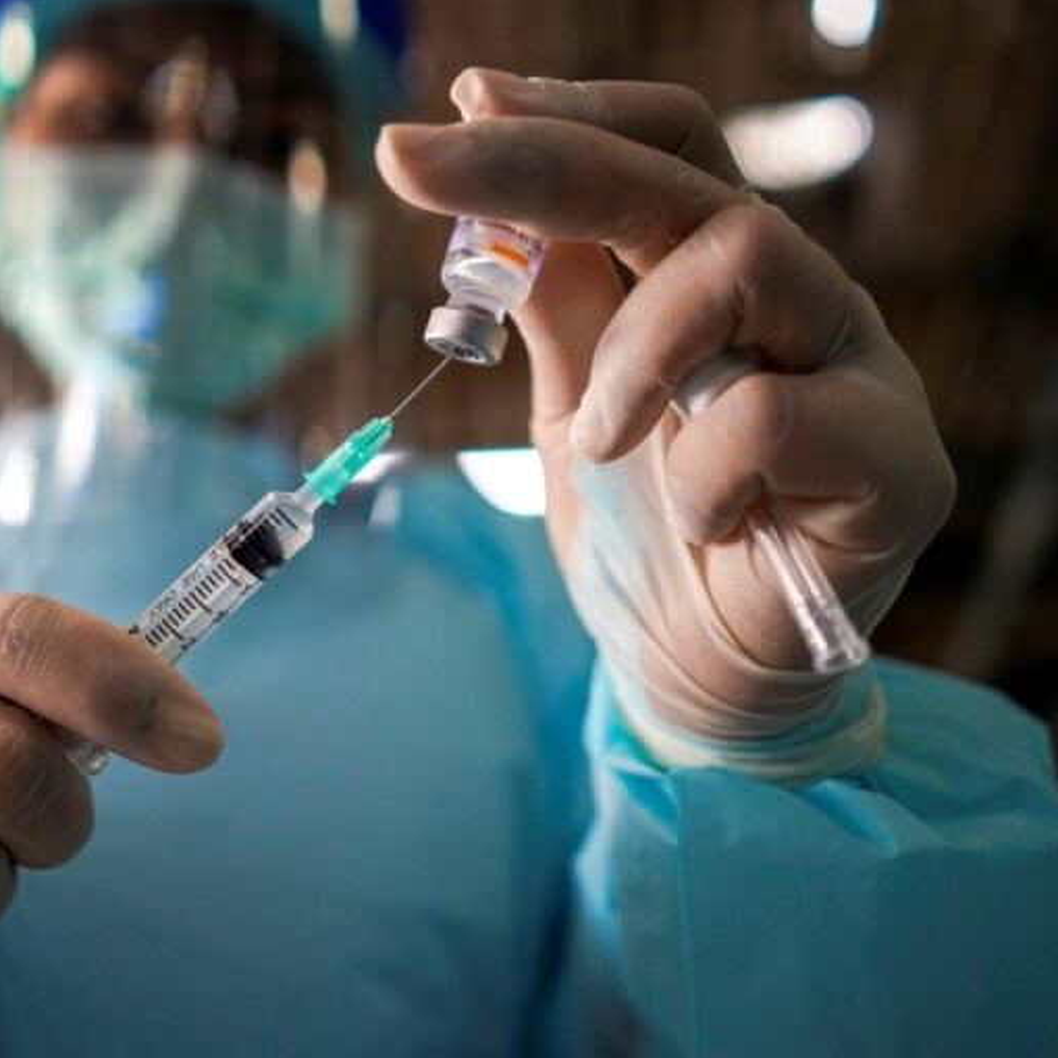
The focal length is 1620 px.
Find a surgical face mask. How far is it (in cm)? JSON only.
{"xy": [167, 271], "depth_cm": 63.4}
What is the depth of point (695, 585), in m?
0.38
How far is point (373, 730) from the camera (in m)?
0.48
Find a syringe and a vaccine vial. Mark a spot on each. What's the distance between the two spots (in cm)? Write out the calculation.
Syringe: at (246, 558), depth ≈ 38.6 cm
Vaccine vial: at (481, 289), depth ≈ 35.4 cm
Offset across the image ≈ 7.9 cm
Depth offset = 38.6 − 35.4 = 3.2 cm
Straight-line distance = √(offset across the image² + depth offset²) = √(7.9² + 3.2²) = 8.5 cm
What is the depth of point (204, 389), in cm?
65.1
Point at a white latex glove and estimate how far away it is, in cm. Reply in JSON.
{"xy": [707, 464], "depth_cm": 34.5}
